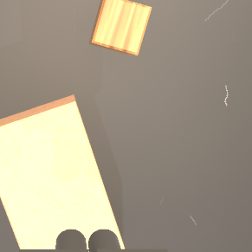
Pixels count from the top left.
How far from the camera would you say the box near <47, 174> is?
roughly 160 mm
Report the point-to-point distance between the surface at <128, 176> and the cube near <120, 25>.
roughly 75 mm
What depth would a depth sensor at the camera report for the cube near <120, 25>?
roughly 163 mm
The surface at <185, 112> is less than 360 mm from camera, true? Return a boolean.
true
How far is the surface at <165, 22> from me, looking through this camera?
roughly 186 mm
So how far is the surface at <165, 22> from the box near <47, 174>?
roughly 89 mm
